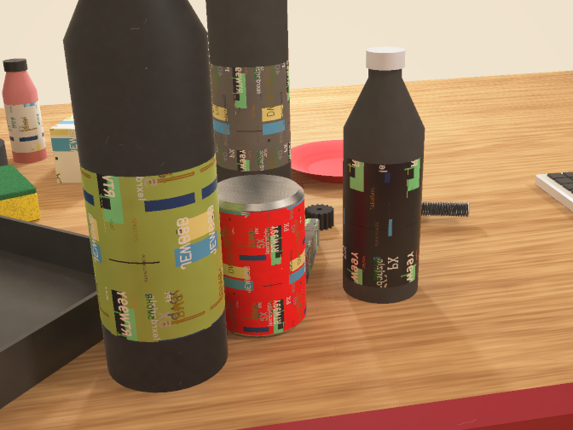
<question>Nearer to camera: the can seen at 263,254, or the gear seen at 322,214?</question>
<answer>The can.</answer>
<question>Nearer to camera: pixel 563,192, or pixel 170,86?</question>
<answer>Pixel 170,86.</answer>
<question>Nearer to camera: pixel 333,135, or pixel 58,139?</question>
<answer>Pixel 58,139.</answer>
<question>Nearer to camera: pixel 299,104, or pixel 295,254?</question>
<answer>Pixel 295,254.</answer>
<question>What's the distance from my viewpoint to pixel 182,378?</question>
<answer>~49.6 centimetres.</answer>
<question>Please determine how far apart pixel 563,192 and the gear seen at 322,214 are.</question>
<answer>~27.2 centimetres.</answer>
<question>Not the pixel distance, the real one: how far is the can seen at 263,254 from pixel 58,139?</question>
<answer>~46.5 centimetres.</answer>
